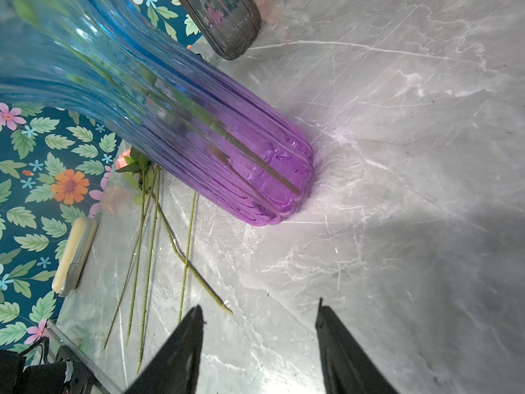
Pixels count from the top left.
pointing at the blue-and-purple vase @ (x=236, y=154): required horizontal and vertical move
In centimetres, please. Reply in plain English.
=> Shift it 1.4 cm left and 3.8 cm up.
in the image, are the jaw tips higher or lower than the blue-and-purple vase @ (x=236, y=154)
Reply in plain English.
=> In the image, the jaw tips appear lower than the blue-and-purple vase @ (x=236, y=154).
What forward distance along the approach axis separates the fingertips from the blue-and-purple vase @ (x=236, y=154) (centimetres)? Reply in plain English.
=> 9.3 cm or so.
